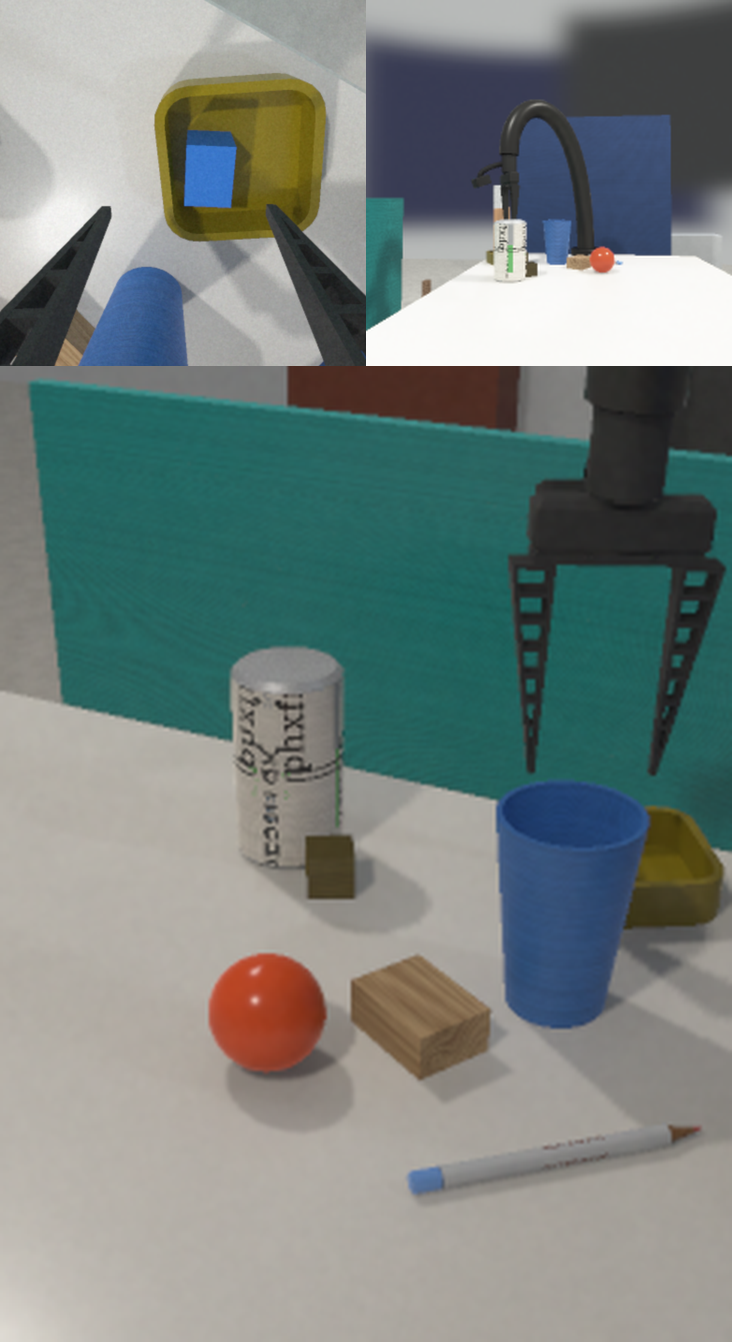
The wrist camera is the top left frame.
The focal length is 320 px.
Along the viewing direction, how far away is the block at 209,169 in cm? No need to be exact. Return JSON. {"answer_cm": 18}
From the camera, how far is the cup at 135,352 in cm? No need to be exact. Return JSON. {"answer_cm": 18}
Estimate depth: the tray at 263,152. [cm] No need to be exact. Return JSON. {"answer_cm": 20}
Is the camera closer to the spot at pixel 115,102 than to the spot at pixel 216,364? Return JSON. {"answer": true}
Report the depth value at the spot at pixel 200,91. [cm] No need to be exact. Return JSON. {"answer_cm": 16}
